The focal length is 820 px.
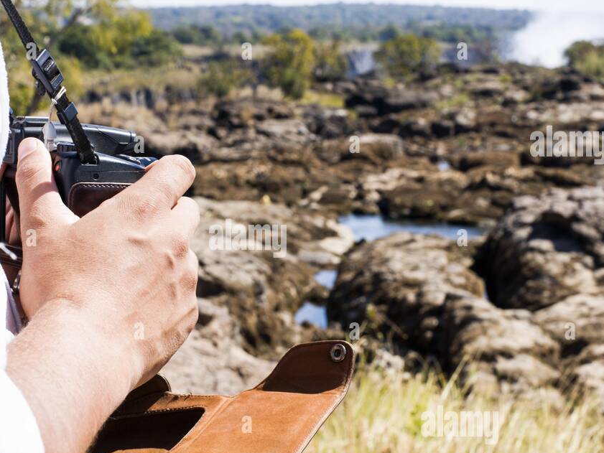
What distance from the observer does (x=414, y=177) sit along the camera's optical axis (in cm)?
2158

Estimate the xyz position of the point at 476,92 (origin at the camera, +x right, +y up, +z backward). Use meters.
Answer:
(8.48, 6.52, -40.90)

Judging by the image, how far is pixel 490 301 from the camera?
31.3 feet

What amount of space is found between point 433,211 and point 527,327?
509 inches

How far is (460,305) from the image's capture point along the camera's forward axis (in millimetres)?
6573

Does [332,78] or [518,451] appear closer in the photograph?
[518,451]

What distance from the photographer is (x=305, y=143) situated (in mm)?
26885

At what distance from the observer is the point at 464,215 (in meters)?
18.2

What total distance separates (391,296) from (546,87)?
3287 cm

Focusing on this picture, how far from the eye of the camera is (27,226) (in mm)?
762

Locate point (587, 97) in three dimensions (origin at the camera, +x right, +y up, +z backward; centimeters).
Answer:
(1189, 535, -3538)

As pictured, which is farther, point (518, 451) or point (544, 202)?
point (544, 202)

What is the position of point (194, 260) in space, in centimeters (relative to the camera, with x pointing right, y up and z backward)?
(-11, -3, -80)

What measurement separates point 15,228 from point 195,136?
2356 cm

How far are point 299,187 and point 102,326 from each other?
63.5 ft

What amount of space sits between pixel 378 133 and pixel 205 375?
2723 cm

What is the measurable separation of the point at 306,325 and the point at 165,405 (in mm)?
7638

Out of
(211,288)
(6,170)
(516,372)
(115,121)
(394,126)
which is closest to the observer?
(6,170)

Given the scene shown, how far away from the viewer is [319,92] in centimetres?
4213

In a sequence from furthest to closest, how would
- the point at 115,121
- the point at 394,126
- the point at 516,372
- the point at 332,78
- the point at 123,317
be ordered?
the point at 332,78
the point at 394,126
the point at 115,121
the point at 516,372
the point at 123,317

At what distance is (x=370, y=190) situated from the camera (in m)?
20.3

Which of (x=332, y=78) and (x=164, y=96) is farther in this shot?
(x=332, y=78)

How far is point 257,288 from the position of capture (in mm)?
7205
